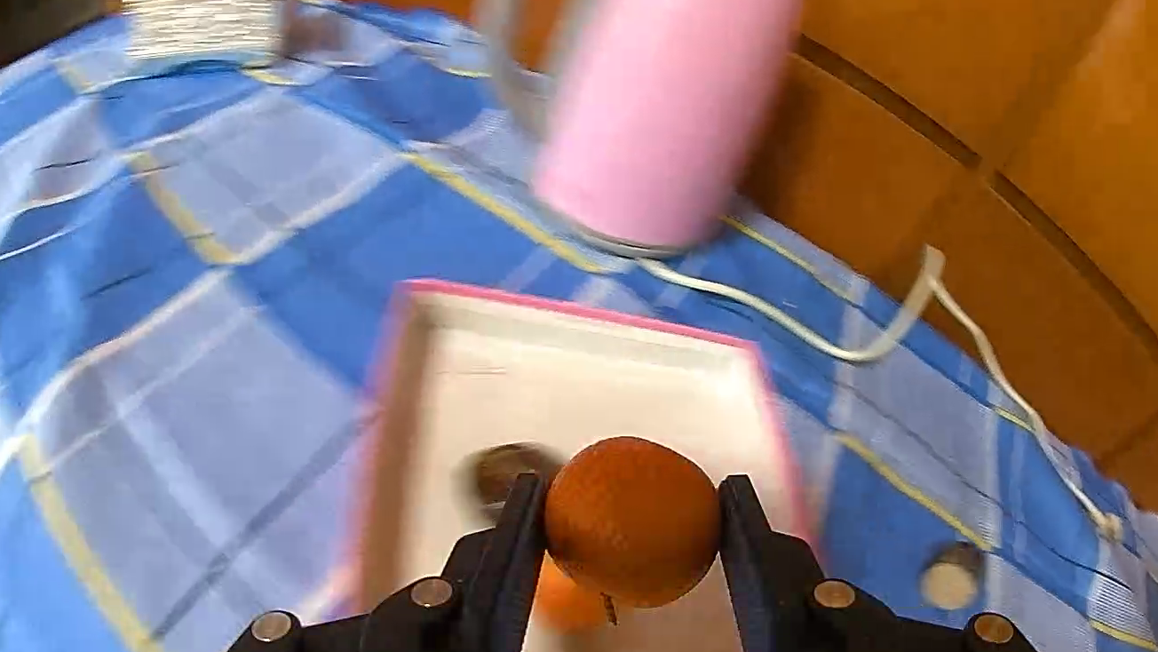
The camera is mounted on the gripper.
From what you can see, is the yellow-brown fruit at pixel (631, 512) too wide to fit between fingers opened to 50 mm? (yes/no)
no

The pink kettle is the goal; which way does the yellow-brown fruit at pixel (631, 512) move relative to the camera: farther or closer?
farther

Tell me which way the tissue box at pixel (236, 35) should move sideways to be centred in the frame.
right

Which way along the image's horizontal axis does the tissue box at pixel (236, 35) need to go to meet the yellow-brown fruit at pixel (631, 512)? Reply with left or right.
right

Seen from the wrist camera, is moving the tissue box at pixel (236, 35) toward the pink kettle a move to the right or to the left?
right

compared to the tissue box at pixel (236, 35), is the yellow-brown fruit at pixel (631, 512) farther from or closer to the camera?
closer

